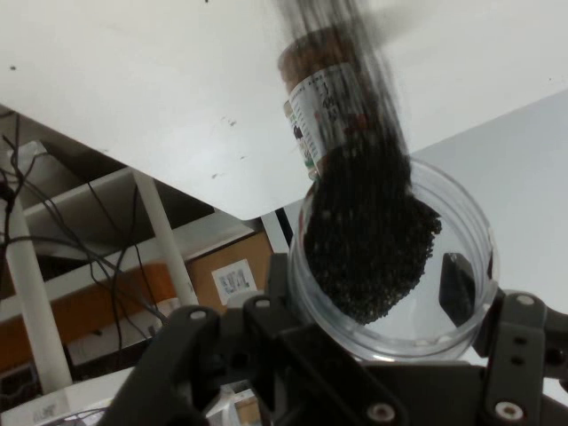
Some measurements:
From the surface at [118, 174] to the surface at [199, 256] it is 0.29 m.
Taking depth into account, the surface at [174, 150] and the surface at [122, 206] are 0.98 m apart.
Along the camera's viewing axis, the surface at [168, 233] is 1.23 m out.
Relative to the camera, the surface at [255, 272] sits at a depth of 1.38 m.
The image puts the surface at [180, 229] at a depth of 1.27 m.
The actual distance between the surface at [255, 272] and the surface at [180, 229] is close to 0.23 m.
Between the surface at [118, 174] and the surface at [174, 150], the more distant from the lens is the surface at [118, 174].
